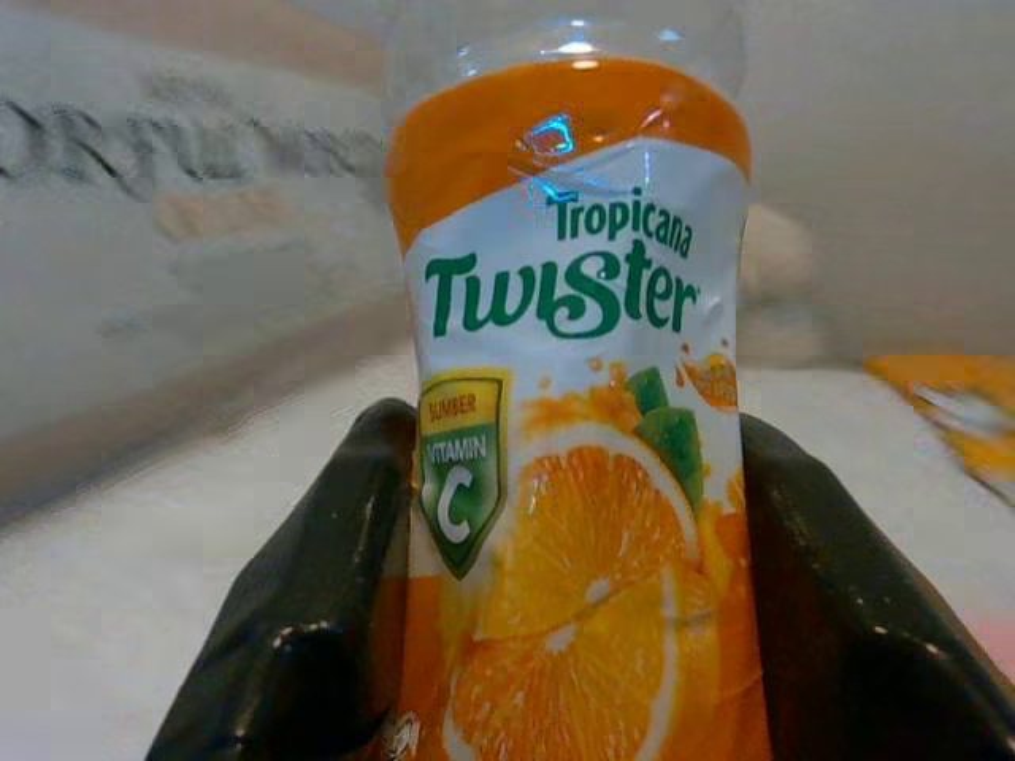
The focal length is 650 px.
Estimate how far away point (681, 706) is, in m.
0.065
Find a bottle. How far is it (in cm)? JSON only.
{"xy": [571, 365], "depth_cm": 7.1}
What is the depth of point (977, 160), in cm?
86.9
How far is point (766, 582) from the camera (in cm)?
7.4
